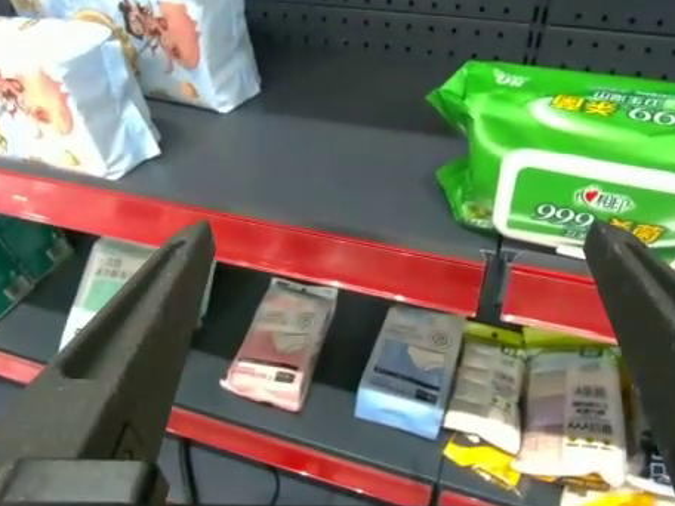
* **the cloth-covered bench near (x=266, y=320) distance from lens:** no cloth-covered bench visible
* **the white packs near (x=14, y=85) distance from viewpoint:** 371 mm
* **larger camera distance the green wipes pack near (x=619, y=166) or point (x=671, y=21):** point (x=671, y=21)
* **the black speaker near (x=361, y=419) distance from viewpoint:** not in view
